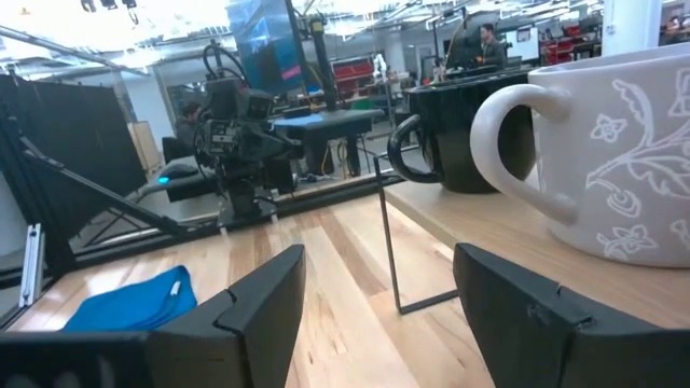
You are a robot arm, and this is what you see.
- what is distance of the surface at (475, 350) to the camera
- 323 mm
- closer one? the surface at (122, 50) / the white mug at (615, 162)
- the white mug at (615, 162)
- From this vantage point, how far off is the surface at (658, 306)?
- 139 mm
- camera-to-surface at (169, 87) minus camera-to-surface at (195, 262)?
- 4014 mm
